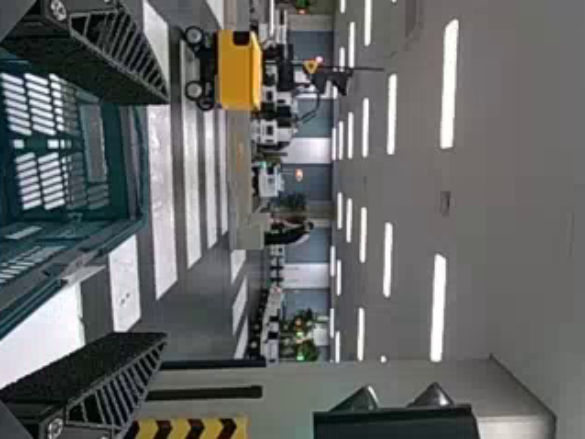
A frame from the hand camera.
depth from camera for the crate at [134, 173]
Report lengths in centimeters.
47.7 centimeters
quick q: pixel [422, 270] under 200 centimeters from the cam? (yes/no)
No
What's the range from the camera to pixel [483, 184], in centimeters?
330.4 centimeters
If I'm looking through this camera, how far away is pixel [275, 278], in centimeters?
1353.2 centimeters
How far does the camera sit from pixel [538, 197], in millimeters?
2533 millimeters
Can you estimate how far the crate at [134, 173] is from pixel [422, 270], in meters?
4.779 meters
